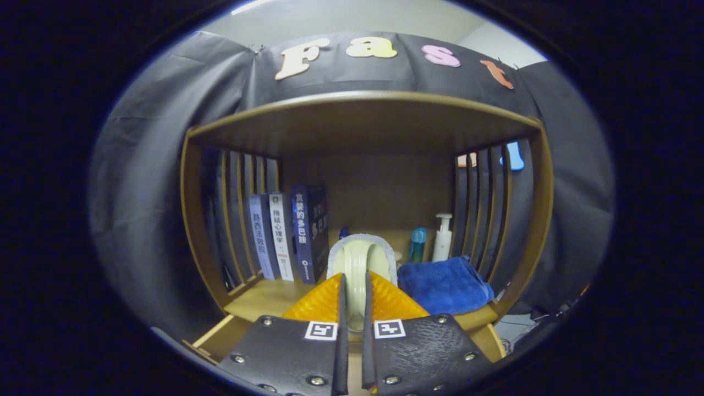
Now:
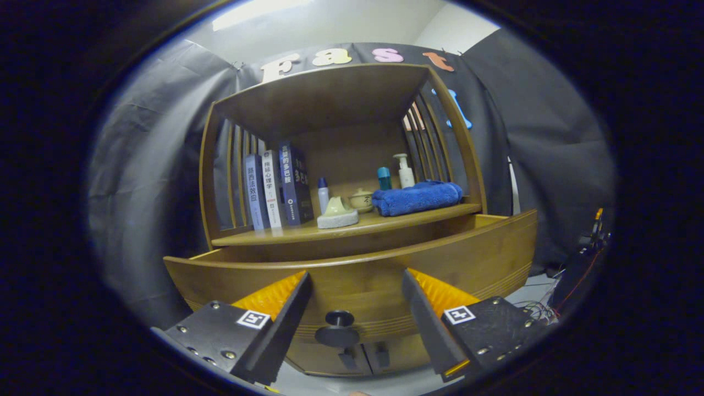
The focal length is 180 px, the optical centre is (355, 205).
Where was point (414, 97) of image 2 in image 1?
[490, 148]
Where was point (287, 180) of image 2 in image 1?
[301, 240]
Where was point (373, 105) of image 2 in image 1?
[430, 143]
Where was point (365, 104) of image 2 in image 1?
[421, 141]
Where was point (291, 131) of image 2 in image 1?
[312, 153]
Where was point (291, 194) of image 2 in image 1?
[306, 254]
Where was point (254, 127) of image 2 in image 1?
[260, 150]
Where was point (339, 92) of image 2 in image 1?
[389, 128]
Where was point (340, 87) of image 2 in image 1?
[395, 123]
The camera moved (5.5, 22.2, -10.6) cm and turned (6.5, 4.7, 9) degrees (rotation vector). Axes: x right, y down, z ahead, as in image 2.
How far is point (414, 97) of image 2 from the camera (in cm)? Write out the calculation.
Match in image 1: (490, 148)
Lens distortion: too large to triangulate
Depth by eye ≈ 41.5 cm
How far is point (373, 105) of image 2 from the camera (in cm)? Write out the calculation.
Match in image 1: (430, 143)
Lens distortion: too large to triangulate
Depth by eye ≈ 47.4 cm
